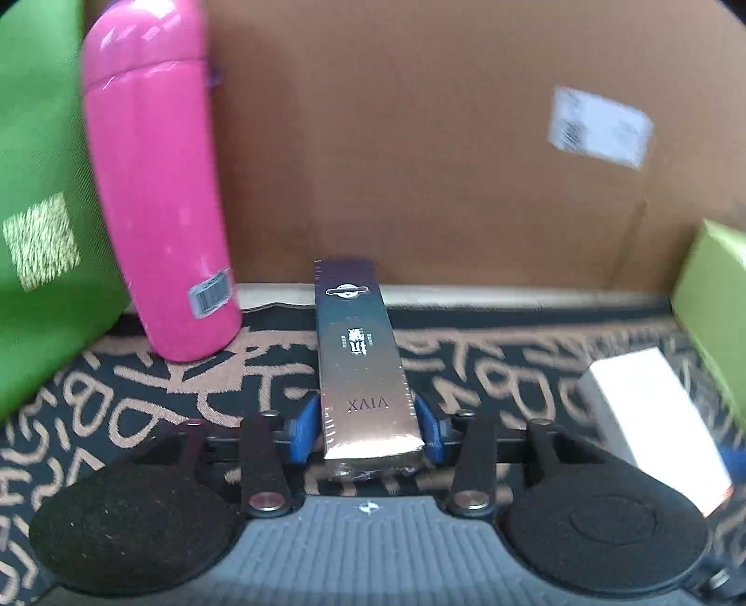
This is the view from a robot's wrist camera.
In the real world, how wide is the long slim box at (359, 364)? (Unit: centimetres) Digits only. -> 3.8
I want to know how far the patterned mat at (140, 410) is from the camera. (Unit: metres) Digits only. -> 0.150
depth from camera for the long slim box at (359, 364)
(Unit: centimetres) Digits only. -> 15.7
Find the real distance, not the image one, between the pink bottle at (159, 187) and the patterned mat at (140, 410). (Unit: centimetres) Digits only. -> 11.4
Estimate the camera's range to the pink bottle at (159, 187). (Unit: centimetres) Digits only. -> 12.5
